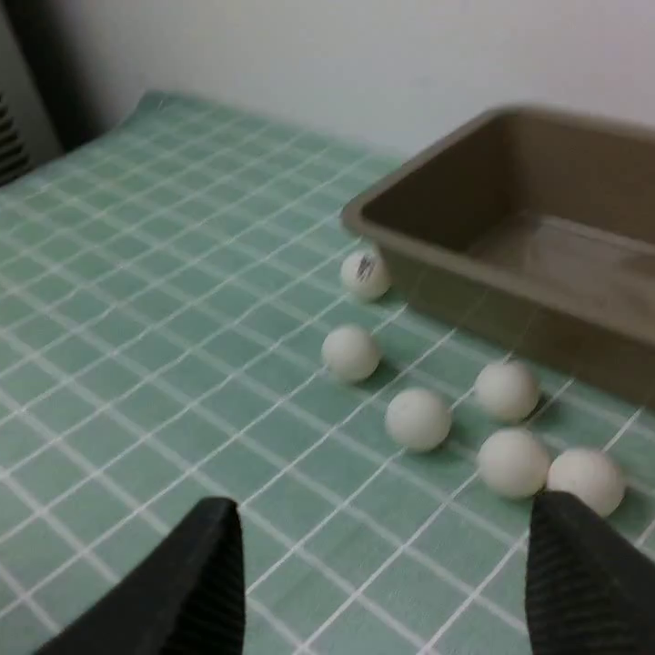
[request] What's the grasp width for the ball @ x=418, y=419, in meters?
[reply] About 0.039 meters.
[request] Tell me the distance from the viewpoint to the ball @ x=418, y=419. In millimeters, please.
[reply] That's 487 millimeters.
